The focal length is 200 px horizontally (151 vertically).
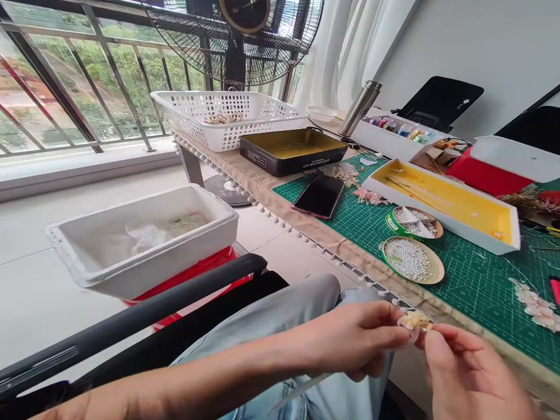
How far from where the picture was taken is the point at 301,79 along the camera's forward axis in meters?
1.679

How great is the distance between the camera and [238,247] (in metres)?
0.900

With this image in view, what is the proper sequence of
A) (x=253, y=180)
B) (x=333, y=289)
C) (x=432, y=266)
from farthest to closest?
1. (x=333, y=289)
2. (x=253, y=180)
3. (x=432, y=266)

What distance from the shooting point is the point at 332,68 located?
5.015ft

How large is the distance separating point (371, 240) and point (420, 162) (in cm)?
54.2

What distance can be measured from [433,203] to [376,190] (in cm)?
15.6

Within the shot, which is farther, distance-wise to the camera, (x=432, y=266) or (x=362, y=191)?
(x=362, y=191)

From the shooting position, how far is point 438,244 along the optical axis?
0.367 m

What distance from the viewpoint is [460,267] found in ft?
1.096

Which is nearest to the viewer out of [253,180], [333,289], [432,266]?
[432,266]

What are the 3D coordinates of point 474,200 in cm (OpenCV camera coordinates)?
(50.8, -3.4, 48.7)

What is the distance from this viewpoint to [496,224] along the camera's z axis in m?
0.442

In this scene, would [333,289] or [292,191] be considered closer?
[292,191]

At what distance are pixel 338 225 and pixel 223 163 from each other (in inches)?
12.71

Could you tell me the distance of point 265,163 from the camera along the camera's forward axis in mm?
433

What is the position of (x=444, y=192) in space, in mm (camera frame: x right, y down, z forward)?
(445, -62, 509)

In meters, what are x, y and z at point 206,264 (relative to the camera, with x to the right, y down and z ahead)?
(-0.199, 0.197, 0.558)

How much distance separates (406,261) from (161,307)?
0.404 metres

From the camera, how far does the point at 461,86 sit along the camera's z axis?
1404 millimetres

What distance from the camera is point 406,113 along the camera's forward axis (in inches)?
68.43

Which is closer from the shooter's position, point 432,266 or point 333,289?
point 432,266

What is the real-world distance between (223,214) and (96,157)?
1.465 meters

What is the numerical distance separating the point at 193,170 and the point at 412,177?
705 millimetres
